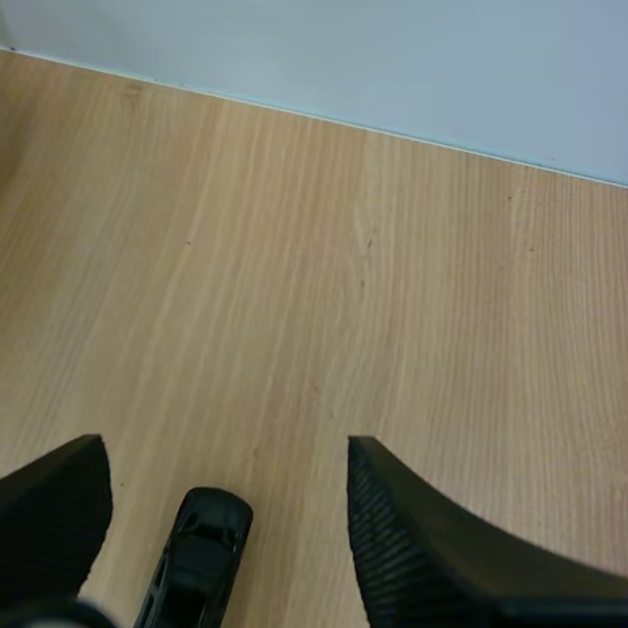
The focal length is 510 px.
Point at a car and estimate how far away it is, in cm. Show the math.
Pixel: (196, 556)
Endpoints: (163, 552), (234, 579)
Apparent span = √((234 - 163)² + (579 - 552)²) = 76 px
Real span ≈ 2.6 cm
Distance from the camera = focal length · real span / apparent span = 510 · 2.6 / 76 = 17.4 cm
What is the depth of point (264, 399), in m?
0.22
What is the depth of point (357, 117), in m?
0.28
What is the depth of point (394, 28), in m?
0.23
